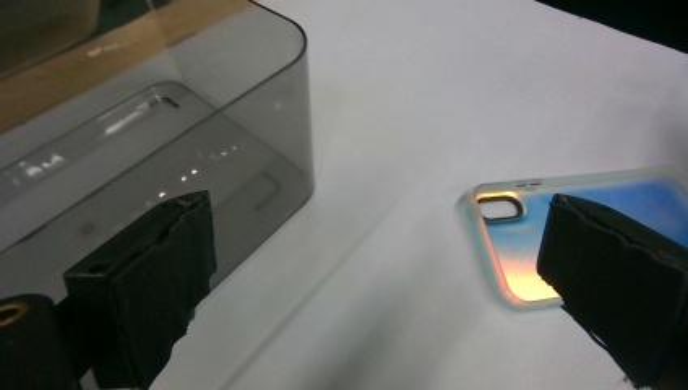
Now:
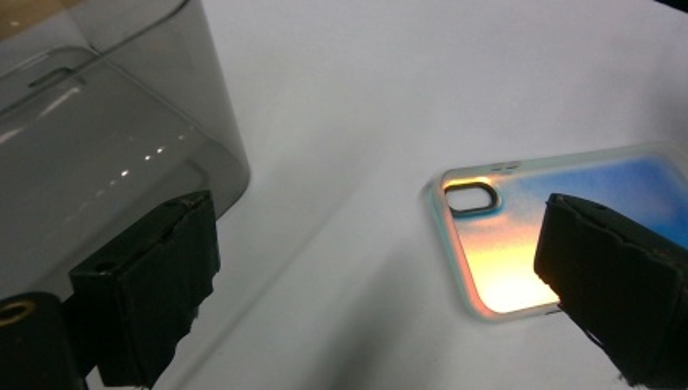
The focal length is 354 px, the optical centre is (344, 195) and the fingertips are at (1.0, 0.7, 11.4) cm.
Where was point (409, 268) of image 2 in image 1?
[448, 264]
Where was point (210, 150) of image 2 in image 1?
[281, 163]
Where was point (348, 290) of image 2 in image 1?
[395, 280]
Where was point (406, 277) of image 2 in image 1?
[445, 271]
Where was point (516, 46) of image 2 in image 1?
[539, 83]
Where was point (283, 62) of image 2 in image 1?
[339, 94]
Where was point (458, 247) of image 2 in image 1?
[490, 247]
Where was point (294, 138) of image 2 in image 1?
[349, 156]
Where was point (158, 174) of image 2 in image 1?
[238, 182]
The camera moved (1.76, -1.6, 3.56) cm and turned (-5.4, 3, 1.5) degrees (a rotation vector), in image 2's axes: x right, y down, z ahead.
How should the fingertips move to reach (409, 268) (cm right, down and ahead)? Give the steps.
Same point in image 1: (448, 264)
Lens distortion: small
Corrected for the turn = (448, 264) rotated by (5.4, -3, -1.5) degrees = (428, 227)
Disparity in y = 227 - 268 = -41 px
Pixels from centre = 227 - 195 = 32 px
Depth = (focal length * move down - pixels from centre * move ahead) / disparity = (354 * (-1.6) - 32 * 3.56) / (-41) = (-566.4 - 113.92) / (-41) = -680.32 / (-41) = 16.6 cm
Right of the camera = (x - centre x) * depth / focal length = (409 - 344) * 16.6 / 354 = 3.0 cm
Down from the camera = (y - centre y) * depth / focal length = (268 - 195) * 16.6 / 354 = 3.4 cm
Offset = (right, down, depth) - fingertips = (3.0, 3.4, 16.6) - (1.0, 0.7, 11.4) = (2.0, 2.7, 5.2) cm
Is that point where the fingertips would close? no
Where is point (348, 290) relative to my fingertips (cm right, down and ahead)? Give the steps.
Same point in image 1: (395, 280)
Lens distortion: small
Corrected for the turn = (395, 280) rotated by (5.4, -3, -1.5) degrees = (377, 244)
Disparity in y = 244 - 290 = -46 px
Pixels from centre = 244 - 195 = 49 px
Depth = (focal length * move down - pixels from centre * move ahead) / disparity = (354 * (-1.6) - 49 * 3.56) / (-46) = (-566.4 - 174.44) / (-46) = -740.84 / (-46) = 16.1 cm
Right of the camera = (x - centre x) * depth / focal length = (348 - 344) * 16.1 / 354 = 0.2 cm
Down from the camera = (y - centre y) * depth / focal length = (290 - 195) * 16.1 / 354 = 4.3 cm
Offset = (right, down, depth) - fingertips = (0.2, 4.3, 16.1) - (1.0, 0.7, 11.4) = (-0.8, 3.6, 4.7) cm
Is that point where the fingertips would close? no
